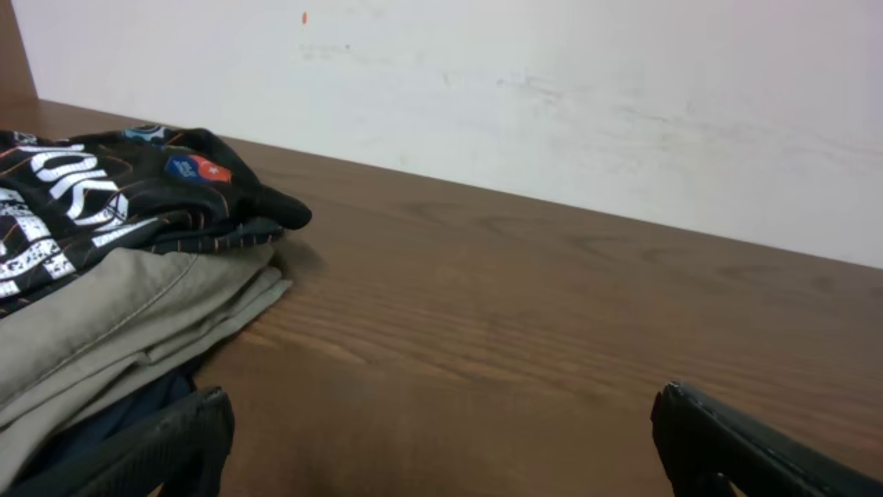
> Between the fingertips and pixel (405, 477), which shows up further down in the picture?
pixel (405, 477)
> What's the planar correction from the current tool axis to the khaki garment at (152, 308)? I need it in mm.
left: 156 and down: 61
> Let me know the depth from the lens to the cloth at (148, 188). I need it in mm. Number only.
262
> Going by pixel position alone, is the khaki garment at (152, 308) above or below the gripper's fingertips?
above
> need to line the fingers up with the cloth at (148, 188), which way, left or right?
left
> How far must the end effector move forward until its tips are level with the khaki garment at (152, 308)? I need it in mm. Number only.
128
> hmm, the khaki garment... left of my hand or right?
left
